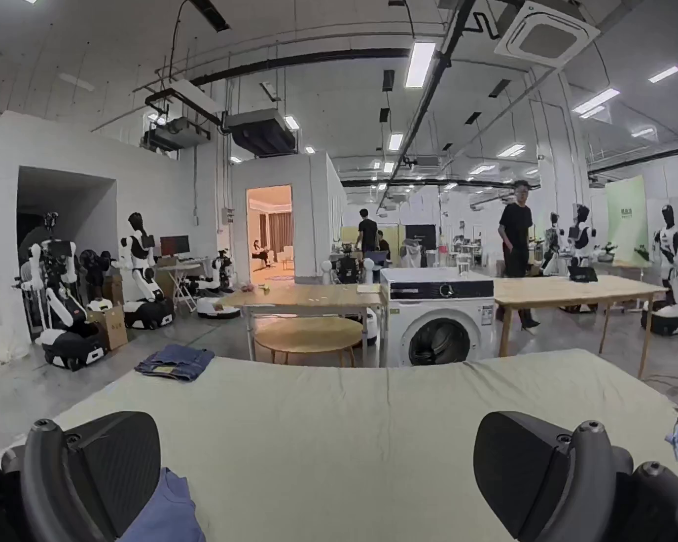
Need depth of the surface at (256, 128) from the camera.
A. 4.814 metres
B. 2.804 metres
A.
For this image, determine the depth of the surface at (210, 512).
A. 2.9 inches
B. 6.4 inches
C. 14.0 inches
C.
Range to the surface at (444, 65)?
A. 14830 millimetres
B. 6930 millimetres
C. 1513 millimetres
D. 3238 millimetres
D.
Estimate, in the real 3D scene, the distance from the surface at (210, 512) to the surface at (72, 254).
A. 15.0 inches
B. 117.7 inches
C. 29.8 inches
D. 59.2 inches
B.
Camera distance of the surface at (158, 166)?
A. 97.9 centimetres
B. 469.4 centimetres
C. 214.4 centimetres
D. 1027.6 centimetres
B.
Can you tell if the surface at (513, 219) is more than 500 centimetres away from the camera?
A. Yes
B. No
B.
